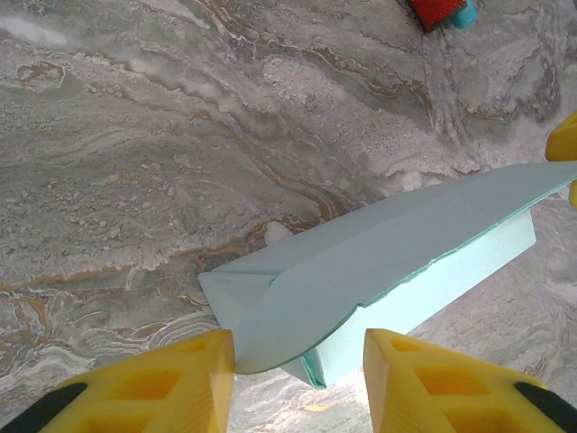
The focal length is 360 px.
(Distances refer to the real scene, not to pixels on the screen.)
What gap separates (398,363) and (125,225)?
170mm

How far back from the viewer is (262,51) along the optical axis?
0.255 metres

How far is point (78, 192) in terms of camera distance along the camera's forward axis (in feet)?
0.613

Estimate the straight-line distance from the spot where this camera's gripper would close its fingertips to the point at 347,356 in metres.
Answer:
0.032

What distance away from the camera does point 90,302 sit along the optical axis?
180mm

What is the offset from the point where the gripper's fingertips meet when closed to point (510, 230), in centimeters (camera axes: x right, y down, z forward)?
(9.9, -2.9, 6.9)

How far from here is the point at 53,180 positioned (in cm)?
18.3

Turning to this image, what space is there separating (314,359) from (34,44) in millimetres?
217

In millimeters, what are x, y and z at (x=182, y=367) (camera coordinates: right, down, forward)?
(-22, 30, 70)

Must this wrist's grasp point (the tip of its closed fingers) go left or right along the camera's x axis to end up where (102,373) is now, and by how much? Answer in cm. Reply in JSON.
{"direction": "left", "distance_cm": 3.8}

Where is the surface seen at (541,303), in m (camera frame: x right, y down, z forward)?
(0.244, 0.085, 0.343)

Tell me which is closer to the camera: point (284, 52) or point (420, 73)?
point (284, 52)

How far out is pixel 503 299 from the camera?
1.050ft

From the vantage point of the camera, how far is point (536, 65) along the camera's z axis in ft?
1.403

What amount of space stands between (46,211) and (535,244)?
41.6 centimetres

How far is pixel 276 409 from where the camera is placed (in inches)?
8.34

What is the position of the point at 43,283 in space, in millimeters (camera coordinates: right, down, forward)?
(-123, 33, 173)

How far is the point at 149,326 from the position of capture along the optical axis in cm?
19.0

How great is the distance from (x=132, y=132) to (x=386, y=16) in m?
0.253

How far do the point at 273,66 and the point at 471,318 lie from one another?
25.9cm

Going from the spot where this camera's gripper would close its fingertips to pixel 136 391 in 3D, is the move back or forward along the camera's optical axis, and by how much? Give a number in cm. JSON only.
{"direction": "back", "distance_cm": 2.2}

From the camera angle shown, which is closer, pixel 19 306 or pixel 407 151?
pixel 19 306

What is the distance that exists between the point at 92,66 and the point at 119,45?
0.85 inches

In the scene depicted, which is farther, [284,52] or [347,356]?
[284,52]

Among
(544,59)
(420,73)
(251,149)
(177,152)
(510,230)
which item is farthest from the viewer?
(544,59)

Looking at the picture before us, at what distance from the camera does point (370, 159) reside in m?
0.281

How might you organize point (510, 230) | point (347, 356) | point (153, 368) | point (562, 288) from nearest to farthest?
point (153, 368) → point (347, 356) → point (510, 230) → point (562, 288)
